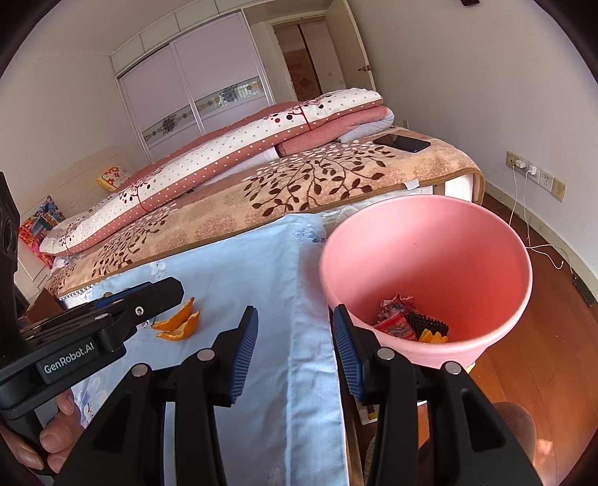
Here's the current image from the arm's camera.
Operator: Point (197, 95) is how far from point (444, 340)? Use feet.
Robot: around 9.6 feet
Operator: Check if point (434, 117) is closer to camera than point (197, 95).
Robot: yes
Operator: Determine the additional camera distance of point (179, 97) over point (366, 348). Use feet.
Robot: around 6.2 feet
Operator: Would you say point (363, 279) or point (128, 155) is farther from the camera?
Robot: point (128, 155)
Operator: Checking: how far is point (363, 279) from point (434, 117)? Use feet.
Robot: around 5.8 feet
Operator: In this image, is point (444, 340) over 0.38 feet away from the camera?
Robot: yes
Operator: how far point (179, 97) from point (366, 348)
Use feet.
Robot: around 9.8 feet
